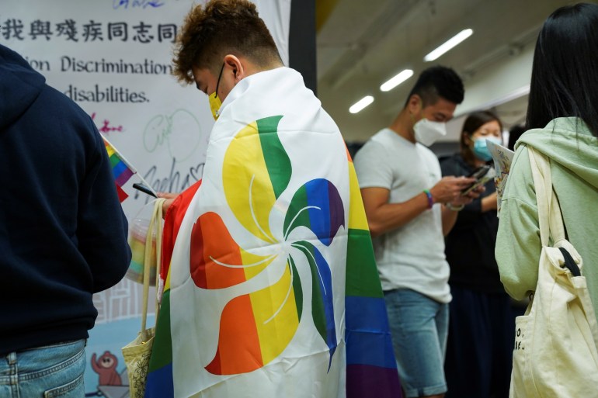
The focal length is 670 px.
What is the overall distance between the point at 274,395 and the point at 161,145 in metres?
1.46

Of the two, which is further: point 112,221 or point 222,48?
point 222,48

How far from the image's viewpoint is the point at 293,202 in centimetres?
170

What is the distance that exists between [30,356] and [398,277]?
176 centimetres

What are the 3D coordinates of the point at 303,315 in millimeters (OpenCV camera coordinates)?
(11, 290, 1654)

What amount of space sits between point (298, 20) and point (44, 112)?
5.25 ft

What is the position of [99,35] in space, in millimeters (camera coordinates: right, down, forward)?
(-818, -673, 2730)

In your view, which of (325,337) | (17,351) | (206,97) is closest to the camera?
(17,351)

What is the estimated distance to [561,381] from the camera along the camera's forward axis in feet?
4.55

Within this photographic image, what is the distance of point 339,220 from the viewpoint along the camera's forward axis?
1.79m

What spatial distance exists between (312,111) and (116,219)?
60 cm

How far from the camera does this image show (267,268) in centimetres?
164

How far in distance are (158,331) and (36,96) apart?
66 centimetres

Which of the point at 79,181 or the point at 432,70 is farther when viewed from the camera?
the point at 432,70

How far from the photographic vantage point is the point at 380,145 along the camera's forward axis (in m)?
3.01

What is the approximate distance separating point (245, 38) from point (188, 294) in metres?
0.77

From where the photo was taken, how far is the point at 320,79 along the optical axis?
1410 cm

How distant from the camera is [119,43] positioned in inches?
108

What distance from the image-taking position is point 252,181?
1676mm

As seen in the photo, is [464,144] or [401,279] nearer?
[401,279]

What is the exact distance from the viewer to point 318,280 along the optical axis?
5.57 ft

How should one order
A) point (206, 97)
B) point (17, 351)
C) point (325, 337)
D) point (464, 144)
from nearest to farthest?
point (17, 351), point (325, 337), point (206, 97), point (464, 144)

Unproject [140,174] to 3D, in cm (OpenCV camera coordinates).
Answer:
(-65, -10, 273)
